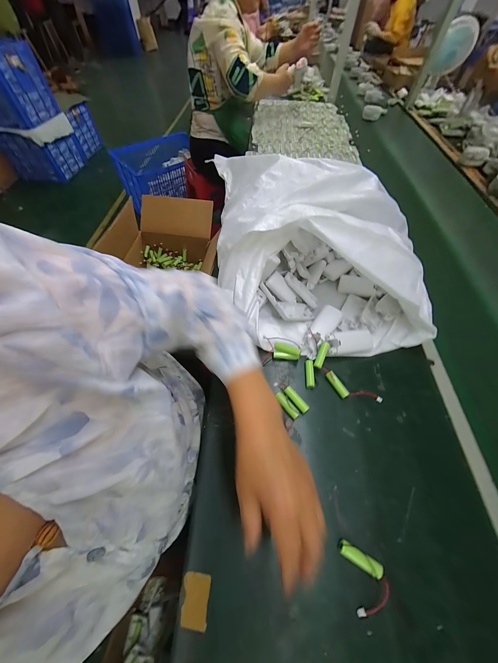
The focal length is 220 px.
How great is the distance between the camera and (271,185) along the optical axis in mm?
547

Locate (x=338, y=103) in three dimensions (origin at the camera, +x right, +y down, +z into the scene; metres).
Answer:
(0.486, -1.246, 1.215)

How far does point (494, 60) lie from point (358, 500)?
5.105 feet

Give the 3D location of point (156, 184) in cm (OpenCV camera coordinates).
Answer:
(-67.5, -107.2, 162.7)

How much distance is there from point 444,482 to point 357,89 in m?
2.025

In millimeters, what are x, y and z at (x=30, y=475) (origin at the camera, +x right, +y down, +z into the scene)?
(-140, 92, 143)

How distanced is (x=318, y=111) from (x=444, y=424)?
4.859 feet

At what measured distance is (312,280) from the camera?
51.2cm

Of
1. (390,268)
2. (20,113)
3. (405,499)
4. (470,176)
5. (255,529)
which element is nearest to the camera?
(255,529)

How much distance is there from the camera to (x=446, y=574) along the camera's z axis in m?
0.273

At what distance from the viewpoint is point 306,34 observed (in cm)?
104.7

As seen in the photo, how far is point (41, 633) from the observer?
16.7 centimetres

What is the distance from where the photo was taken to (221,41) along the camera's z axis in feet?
2.910

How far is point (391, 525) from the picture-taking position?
0.993 feet

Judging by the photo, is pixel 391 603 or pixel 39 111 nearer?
pixel 391 603

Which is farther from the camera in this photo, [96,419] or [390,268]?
[390,268]

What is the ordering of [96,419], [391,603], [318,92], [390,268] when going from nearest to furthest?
[96,419], [391,603], [390,268], [318,92]

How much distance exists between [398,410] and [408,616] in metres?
0.241

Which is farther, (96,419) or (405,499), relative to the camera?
(405,499)

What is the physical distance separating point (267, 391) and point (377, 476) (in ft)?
0.757

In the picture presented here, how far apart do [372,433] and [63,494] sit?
394 millimetres

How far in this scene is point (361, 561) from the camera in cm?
27.1

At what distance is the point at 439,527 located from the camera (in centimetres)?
29.8
